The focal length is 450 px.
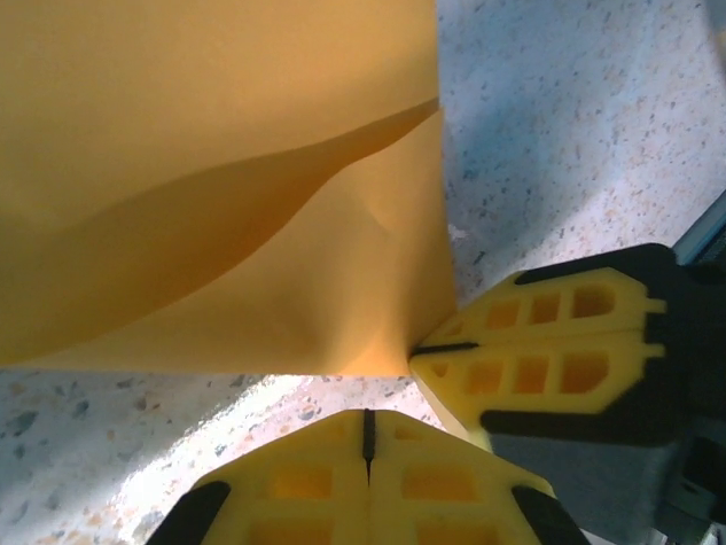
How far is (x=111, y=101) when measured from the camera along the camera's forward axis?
0.064 metres

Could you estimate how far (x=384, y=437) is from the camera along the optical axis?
0.251 feet

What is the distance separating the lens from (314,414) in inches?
4.59

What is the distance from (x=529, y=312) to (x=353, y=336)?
4.6cm

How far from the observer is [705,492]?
0.285 feet

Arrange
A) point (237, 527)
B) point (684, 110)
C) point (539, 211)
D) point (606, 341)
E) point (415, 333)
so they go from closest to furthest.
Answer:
point (237, 527) → point (606, 341) → point (415, 333) → point (539, 211) → point (684, 110)

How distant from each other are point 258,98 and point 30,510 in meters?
0.083

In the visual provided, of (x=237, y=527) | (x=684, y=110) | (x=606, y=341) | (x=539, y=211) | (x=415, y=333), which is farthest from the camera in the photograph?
(x=684, y=110)

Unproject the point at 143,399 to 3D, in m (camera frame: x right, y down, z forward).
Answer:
(-0.042, 0.024, 0.084)

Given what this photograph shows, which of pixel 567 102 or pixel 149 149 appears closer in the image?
pixel 149 149

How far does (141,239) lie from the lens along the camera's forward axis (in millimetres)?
72

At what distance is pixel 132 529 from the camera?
3.69 inches

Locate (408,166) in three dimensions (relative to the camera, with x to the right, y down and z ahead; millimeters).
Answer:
(10, -24, 100)

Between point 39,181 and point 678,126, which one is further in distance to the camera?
point 678,126

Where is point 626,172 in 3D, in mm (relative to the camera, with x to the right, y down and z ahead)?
(109, -41, 182)

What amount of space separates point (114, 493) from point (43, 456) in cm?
1.8

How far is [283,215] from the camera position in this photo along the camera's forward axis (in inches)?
3.35

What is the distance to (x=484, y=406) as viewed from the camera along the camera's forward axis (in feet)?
0.336

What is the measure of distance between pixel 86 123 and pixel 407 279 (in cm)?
7.6

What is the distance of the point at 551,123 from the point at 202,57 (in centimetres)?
10.7

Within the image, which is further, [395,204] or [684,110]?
[684,110]

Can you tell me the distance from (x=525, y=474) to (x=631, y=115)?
157 mm

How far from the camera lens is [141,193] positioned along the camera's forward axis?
0.070m
